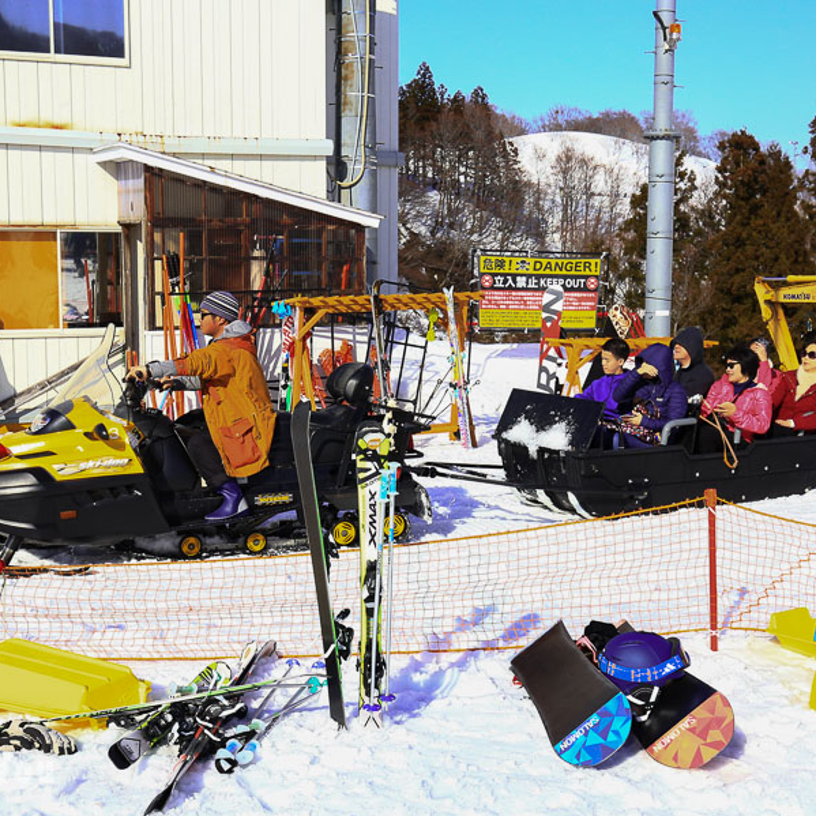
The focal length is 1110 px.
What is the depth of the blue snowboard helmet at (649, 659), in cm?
426.6
